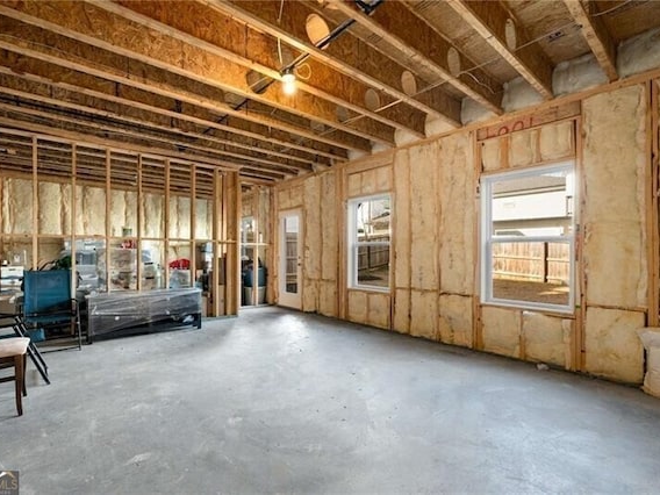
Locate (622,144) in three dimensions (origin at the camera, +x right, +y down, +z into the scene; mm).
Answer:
(2649, -934, 3180)

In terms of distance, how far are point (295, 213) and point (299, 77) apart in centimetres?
403

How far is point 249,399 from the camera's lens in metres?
2.70

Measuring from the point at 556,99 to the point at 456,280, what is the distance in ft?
7.22

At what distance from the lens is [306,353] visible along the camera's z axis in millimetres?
3934

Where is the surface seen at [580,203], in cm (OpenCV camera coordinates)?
(243, -42, 339)

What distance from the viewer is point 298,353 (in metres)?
3.93

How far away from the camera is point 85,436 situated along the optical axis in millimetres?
2103

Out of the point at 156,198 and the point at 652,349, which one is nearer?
the point at 652,349

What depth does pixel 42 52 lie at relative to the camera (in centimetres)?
256

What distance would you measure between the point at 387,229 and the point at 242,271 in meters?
4.26

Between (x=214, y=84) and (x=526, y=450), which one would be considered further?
(x=214, y=84)

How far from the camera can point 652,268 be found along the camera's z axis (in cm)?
302

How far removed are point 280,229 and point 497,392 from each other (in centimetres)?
538

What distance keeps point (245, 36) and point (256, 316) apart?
15.4ft

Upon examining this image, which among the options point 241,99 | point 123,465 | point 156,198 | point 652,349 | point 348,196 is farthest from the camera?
point 156,198

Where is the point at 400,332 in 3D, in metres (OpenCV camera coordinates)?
(1.01, 1.24, 4.95)

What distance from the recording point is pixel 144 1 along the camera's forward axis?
2.15 meters

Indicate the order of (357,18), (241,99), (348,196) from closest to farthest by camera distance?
(357,18), (241,99), (348,196)

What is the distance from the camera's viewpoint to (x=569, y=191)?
380cm

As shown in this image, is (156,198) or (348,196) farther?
(156,198)

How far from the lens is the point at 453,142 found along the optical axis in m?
4.35

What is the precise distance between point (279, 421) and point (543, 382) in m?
2.41
